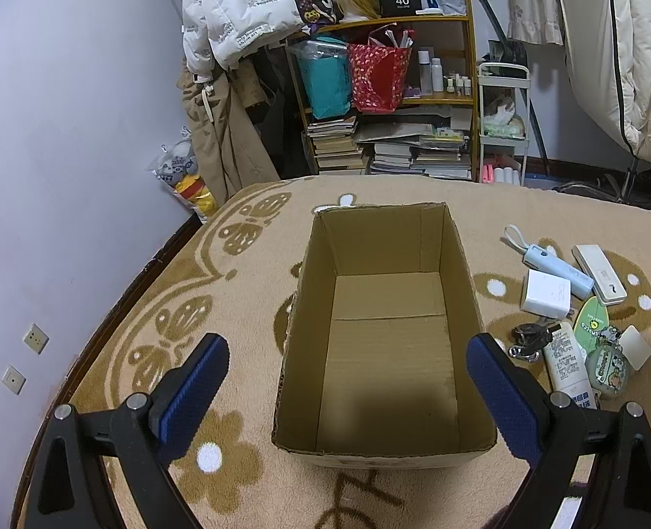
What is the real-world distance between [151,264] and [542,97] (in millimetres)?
1886

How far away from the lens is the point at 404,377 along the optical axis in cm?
29.0

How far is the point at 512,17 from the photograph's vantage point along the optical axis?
0.704 meters

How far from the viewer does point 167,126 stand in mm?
1137

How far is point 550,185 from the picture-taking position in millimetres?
1099

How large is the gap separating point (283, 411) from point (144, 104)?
1.358 meters

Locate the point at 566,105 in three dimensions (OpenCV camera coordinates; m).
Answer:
(1.075, -0.711, 0.894)

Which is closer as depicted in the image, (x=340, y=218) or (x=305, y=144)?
(x=340, y=218)

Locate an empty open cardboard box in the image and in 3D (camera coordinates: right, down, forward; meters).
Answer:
(466, 274), at (0.117, 0.009, 0.234)

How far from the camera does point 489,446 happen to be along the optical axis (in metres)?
0.150

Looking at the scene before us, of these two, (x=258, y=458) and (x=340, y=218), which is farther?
(x=340, y=218)

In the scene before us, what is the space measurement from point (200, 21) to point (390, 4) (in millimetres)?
636

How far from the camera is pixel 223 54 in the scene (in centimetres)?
71.3

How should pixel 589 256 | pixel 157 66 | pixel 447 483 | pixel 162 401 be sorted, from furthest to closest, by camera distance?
1. pixel 157 66
2. pixel 589 256
3. pixel 447 483
4. pixel 162 401

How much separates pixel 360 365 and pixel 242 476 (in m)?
0.176

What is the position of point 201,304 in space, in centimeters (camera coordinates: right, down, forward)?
(-19.0, 6.2, 43.6)

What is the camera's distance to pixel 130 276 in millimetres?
1101

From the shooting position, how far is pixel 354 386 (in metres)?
0.295
